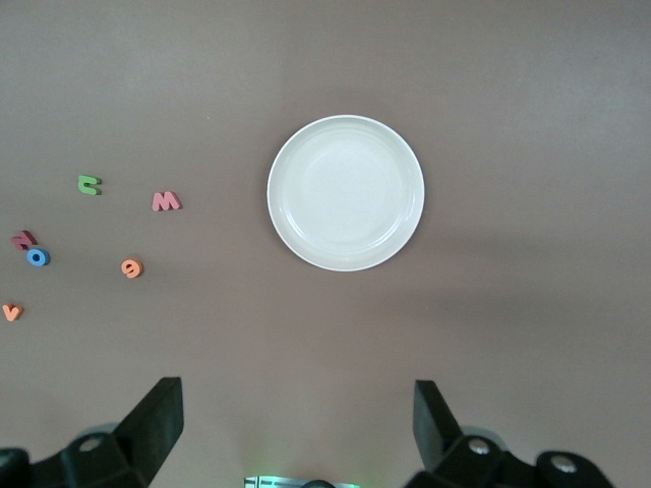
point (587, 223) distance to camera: 20.6 inches
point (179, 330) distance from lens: 22.9 inches
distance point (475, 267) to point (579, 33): 12.2 inches
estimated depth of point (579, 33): 18.3 inches
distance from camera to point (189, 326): 22.8 inches
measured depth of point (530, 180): 20.1 inches
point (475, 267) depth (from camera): 21.4 inches
